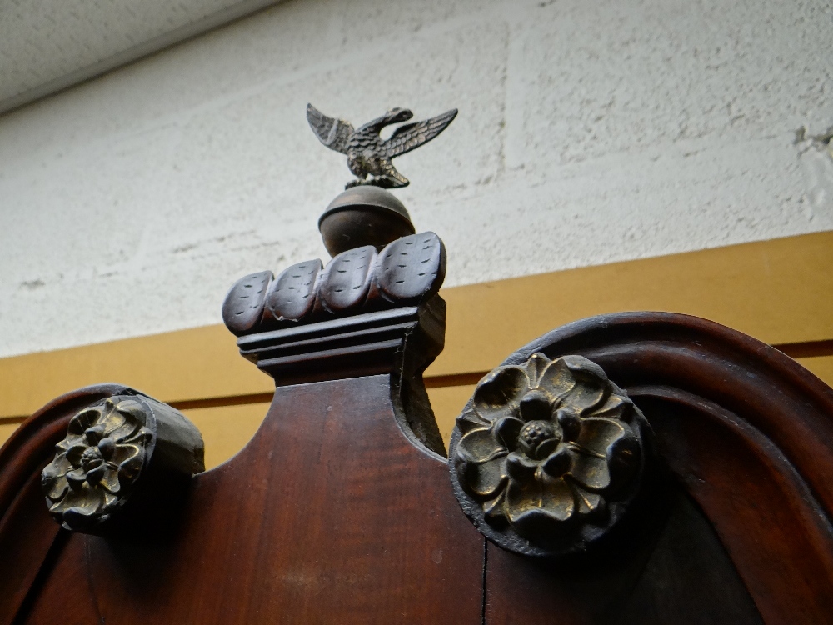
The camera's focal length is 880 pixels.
checking depth order, the carved wooden rosette at (546, 455) or the brass eagle finial at (373, 144) nearer the camera?
(A) the brass eagle finial
(B) the carved wooden rosette
-> (B)
checking depth order, the brass orb at (363, 220) or the spot at (369, 407) nearer the camera?
(A) the brass orb at (363, 220)
(B) the spot at (369, 407)
-> (B)
checking depth order, the spot at (114, 419) or the spot at (622, 505) nearer the camera?
(A) the spot at (622, 505)
(B) the spot at (114, 419)
-> (A)
Does the stepped wooden molding at (339, 286) fall at a range of less than 20 cm from the camera?
(A) No
(B) Yes
-> (A)
please estimate depth for the spot at (368, 478)
(A) 104 cm
(B) 72 cm
(C) 35 cm
(D) 50 cm
-> (C)
Report the point-to-point distance between the brass orb at (363, 220) and the brass eagle finial at (373, 144).
(A) 7 cm
(B) 14 cm
-> (A)
